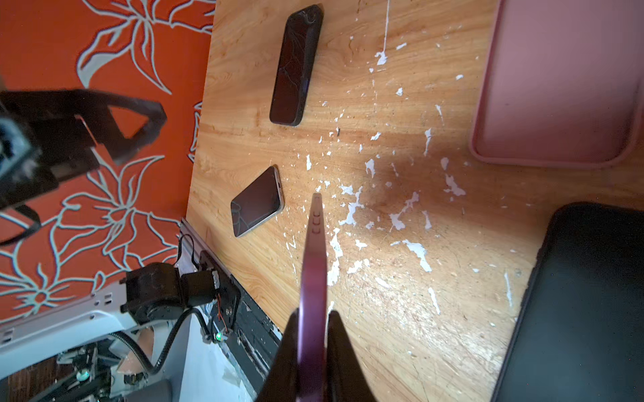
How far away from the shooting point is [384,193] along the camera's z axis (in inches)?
8.85

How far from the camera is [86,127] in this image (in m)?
0.208

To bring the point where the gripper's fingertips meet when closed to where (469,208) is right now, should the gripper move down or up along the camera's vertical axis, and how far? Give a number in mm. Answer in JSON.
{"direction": "up", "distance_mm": 40}

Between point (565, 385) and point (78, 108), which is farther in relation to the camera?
point (78, 108)

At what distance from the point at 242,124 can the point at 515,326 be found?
463mm

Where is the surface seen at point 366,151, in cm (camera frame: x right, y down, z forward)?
(5.5, -4.4, 24.3)

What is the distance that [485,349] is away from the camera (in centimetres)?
16.2

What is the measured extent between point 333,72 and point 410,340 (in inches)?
11.21

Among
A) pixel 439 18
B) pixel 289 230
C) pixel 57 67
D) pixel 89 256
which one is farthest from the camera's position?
pixel 89 256

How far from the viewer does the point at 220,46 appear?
562 mm

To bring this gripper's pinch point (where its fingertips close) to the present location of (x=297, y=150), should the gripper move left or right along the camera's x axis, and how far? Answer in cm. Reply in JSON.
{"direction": "left", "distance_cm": 2.4}

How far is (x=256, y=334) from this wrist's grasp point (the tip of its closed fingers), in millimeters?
334

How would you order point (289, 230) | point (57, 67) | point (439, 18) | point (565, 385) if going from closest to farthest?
point (565, 385), point (439, 18), point (289, 230), point (57, 67)

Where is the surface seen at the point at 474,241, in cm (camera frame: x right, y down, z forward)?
(12.1, 3.3, 17.0)

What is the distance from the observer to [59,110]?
0.186m

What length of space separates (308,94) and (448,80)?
0.180 meters

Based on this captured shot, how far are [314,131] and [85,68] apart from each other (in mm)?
580

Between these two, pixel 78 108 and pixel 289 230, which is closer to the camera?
pixel 78 108

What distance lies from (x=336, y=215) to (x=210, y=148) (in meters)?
0.434

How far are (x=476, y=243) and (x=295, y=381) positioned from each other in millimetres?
166

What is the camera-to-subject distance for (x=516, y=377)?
146 millimetres

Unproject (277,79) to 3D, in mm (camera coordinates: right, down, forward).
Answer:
(-58, -170, 354)

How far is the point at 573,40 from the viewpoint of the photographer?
0.461ft

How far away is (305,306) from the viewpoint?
0.062 m

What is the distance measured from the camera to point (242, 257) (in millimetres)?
416

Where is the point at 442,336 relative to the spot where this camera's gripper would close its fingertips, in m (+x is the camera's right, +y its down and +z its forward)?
(0.104, 0.056, 0.086)

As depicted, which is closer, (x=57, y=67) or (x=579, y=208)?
(x=579, y=208)
